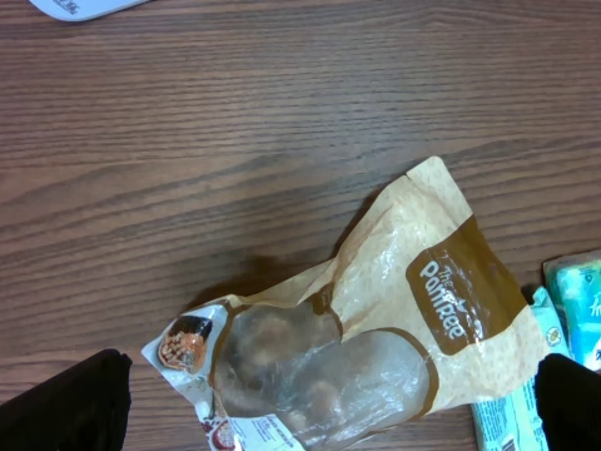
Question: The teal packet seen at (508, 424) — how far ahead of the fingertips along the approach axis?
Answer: roughly 11.8 cm

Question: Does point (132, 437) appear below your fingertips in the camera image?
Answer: yes

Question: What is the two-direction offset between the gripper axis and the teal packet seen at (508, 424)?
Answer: right 11.1 cm, down 16.2 cm

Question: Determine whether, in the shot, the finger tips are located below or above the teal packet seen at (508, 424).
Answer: above

